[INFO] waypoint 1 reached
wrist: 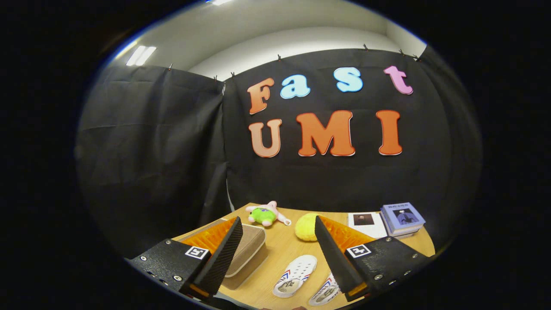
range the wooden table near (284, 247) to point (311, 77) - 124 cm
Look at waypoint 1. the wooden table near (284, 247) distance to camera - 49 cm
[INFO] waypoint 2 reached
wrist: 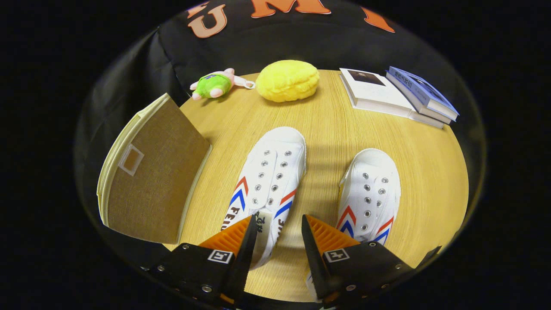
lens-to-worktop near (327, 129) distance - 27 cm
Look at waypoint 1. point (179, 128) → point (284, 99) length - 90 cm
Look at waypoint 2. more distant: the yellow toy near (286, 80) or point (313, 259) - The yellow toy near (286, 80)
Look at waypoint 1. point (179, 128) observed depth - 93 cm
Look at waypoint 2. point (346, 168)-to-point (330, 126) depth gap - 6 cm
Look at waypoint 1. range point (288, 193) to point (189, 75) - 163 cm
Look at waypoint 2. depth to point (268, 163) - 18 cm
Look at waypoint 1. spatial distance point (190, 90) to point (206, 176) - 96 cm
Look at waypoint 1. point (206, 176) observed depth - 116 cm
